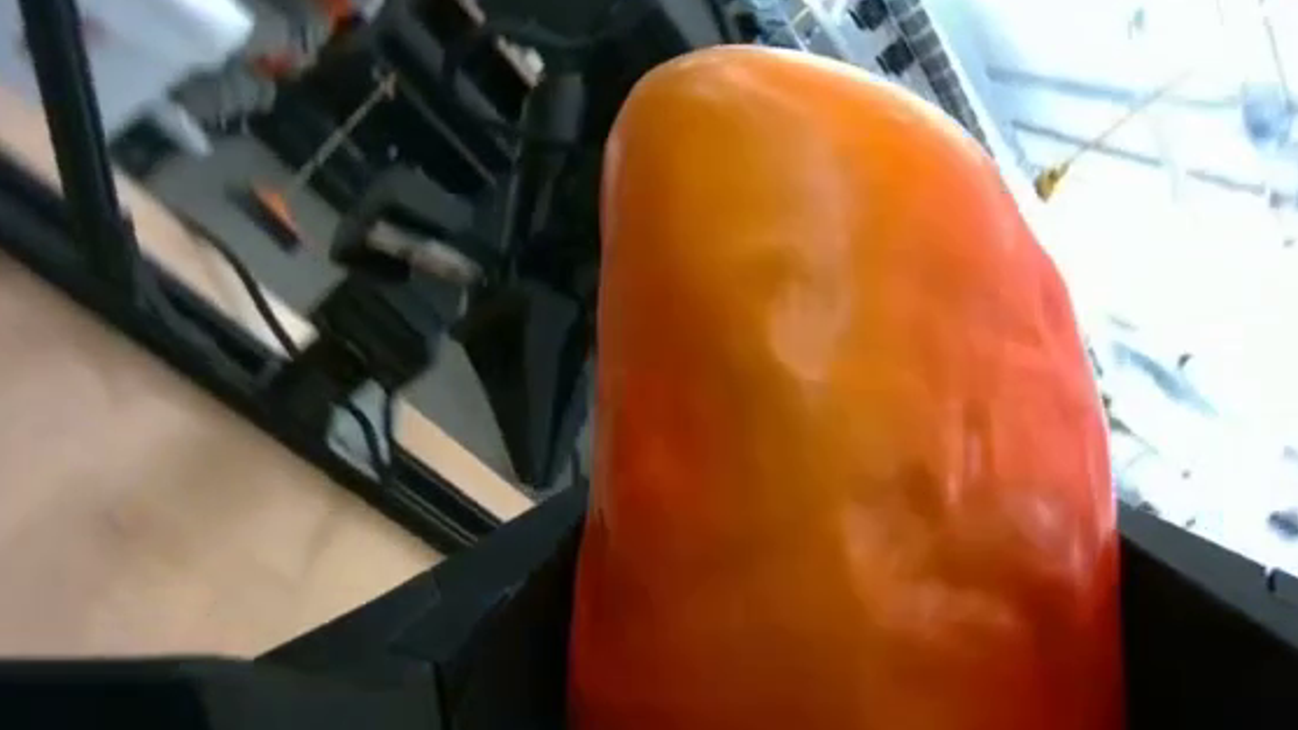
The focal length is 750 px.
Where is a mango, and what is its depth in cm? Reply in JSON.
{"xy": [844, 418], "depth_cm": 7.0}
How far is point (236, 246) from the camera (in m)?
2.352
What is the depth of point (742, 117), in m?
0.079
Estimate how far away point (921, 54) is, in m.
4.542
